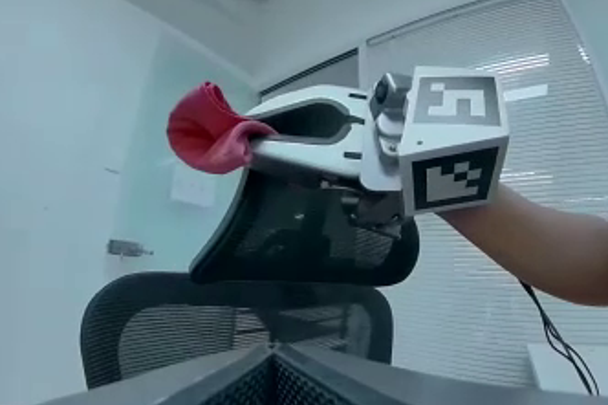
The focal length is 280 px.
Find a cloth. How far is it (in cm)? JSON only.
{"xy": [206, 129], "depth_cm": 19.8}
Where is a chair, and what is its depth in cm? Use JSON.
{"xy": [229, 317], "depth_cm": 32.9}
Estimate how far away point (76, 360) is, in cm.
114.3
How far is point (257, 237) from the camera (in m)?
0.280
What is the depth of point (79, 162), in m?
1.258
